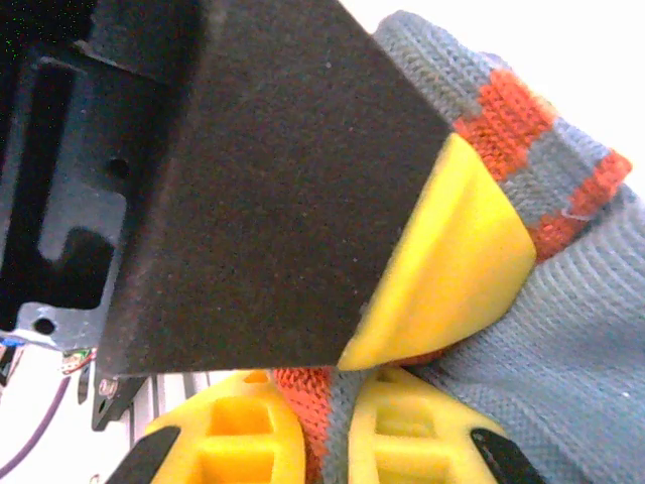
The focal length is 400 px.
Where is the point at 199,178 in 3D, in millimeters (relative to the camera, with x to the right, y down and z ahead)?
(-13, -7, 41)

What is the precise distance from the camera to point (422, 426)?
73 mm

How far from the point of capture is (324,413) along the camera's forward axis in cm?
6.4

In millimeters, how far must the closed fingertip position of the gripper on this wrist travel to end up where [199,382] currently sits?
87

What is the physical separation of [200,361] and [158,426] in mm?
24

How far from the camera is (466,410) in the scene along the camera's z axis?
6.9 cm

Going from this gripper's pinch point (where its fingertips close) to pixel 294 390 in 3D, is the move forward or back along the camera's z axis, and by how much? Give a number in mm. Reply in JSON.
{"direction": "back", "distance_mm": 26}

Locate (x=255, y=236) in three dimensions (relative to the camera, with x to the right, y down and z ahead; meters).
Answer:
(-0.008, -0.001, 0.046)

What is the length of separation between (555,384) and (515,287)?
1.7 centimetres

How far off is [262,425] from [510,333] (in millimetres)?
47

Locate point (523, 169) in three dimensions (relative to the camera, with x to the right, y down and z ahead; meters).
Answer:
(0.032, -0.011, 0.061)

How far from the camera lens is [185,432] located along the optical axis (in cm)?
6.3

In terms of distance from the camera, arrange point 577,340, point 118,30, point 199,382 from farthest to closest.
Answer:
point 199,382, point 577,340, point 118,30

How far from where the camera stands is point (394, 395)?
0.074m

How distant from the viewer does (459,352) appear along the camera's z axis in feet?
0.247

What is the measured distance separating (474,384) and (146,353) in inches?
2.23

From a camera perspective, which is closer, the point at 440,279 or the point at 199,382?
the point at 440,279

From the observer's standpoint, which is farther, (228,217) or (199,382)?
(199,382)

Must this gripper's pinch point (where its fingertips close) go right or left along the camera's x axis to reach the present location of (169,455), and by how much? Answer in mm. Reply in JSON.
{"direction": "left", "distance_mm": 23}

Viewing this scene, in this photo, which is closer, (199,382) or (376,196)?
(376,196)

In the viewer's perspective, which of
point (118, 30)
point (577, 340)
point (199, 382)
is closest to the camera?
point (118, 30)

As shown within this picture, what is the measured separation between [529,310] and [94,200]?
68mm

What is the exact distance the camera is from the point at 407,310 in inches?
2.38

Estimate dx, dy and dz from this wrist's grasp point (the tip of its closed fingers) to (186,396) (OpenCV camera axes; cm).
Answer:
(-5.7, 3.0, 6.9)

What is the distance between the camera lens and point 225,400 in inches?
2.86

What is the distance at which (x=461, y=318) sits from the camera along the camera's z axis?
7.0cm
